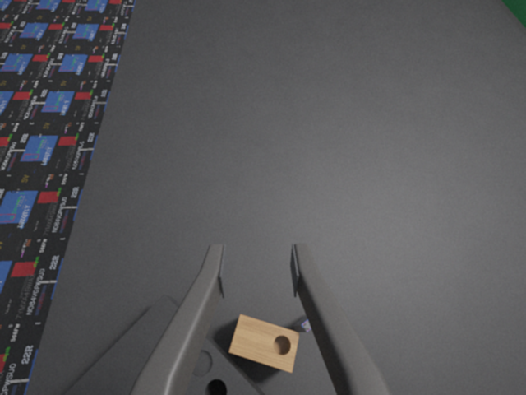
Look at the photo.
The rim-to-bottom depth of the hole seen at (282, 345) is 20 mm.
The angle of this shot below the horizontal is 63°.
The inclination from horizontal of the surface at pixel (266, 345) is 0°.
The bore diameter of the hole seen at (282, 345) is 21 mm.
